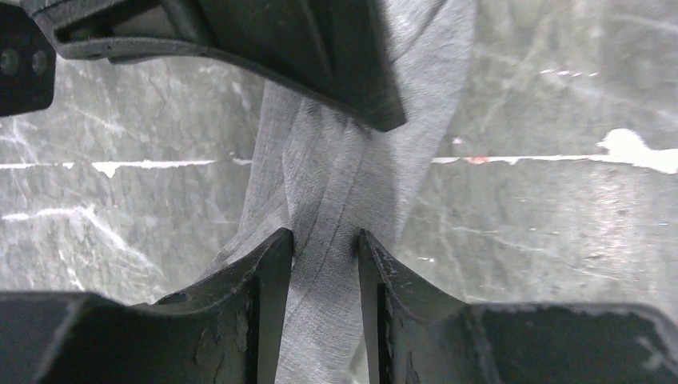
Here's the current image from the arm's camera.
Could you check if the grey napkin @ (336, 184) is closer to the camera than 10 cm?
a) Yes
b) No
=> b
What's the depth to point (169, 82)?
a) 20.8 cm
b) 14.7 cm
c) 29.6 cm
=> a
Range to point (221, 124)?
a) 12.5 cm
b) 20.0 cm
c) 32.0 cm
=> b
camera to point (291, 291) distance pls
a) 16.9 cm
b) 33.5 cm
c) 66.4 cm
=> a
